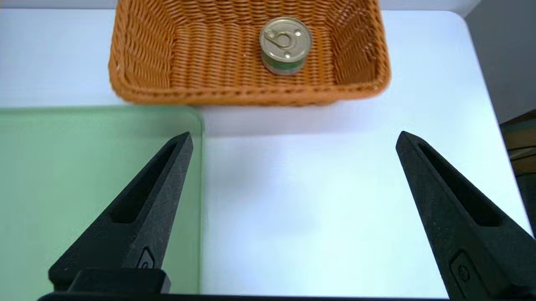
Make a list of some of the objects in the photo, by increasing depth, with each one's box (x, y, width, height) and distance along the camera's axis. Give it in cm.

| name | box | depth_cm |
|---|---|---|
| green tray | [0, 106, 204, 195] | 32.6 |
| small tin can | [260, 17, 52, 58] | 35.1 |
| brown wicker basket | [108, 0, 282, 106] | 37.5 |

